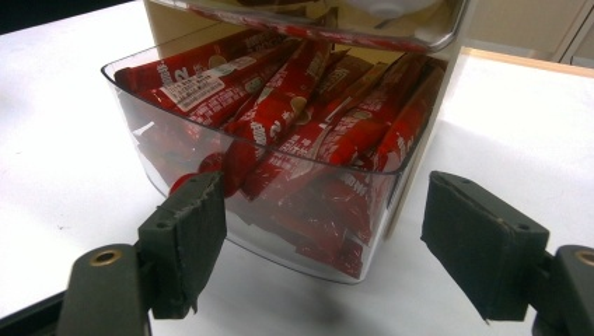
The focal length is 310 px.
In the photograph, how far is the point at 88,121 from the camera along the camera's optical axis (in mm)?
238

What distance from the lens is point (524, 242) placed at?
6.4cm

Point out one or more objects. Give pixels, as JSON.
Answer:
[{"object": "small red knob", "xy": [180, 182]}, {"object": "clear plastic drawer", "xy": [266, 203]}]

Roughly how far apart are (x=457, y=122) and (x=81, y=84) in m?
0.333

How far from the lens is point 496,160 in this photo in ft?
0.681

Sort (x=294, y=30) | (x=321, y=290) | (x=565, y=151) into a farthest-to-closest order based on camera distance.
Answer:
(x=565, y=151), (x=321, y=290), (x=294, y=30)

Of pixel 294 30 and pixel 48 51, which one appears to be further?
pixel 48 51

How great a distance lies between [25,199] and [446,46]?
22.6 centimetres

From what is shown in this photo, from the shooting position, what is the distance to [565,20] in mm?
1206

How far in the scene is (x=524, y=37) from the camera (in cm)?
130.8

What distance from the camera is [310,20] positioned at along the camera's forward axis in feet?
0.301

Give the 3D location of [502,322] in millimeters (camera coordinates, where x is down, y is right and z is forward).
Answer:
(57, 75, 110)

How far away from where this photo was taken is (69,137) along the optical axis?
0.222m

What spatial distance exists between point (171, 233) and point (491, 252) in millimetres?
71

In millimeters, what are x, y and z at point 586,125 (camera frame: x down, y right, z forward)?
(-34, 231, 242)

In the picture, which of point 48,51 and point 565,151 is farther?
point 48,51

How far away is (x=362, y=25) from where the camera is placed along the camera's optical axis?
0.288 feet

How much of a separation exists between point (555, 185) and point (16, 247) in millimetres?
309
